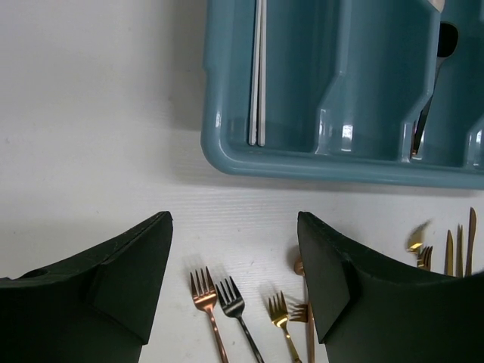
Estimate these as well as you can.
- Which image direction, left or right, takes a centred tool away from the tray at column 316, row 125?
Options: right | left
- left
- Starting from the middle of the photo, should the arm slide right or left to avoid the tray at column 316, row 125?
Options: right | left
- left
